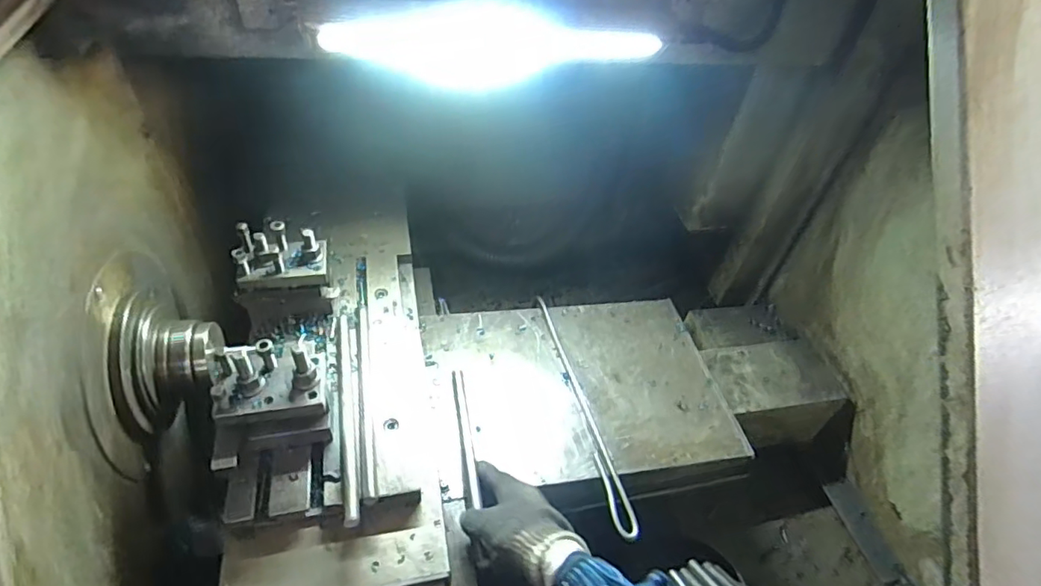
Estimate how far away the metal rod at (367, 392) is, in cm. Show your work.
Edges: (364, 307), (371, 503)
True size ≈ 21.5 cm
Size in pixels = √((371 − 364)² + (503 − 307)²) = 196 px
Focal length ≈ 550 px
Distance = focal length × true size ÷ size in pixels = 550 × 21.5 ÷ 196 = 60.3 cm
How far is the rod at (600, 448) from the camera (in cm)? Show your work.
Edges: (536, 297), (633, 540)
True size ≈ 35.2 cm
Size in pixels = √((633 − 536)² + (540 − 297)²) = 262 px
Distance = focal length × true size ÷ size in pixels = 550 × 35.2 ÷ 262 = 73.9 cm
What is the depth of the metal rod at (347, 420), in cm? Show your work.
Edges: (344, 315), (352, 528)
True size ≈ 22.5 cm
Size in pixels = √((352 − 344)² + (528 − 315)²) = 213 px
Distance = focal length × true size ÷ size in pixels = 550 × 22.5 ÷ 213 = 58.1 cm
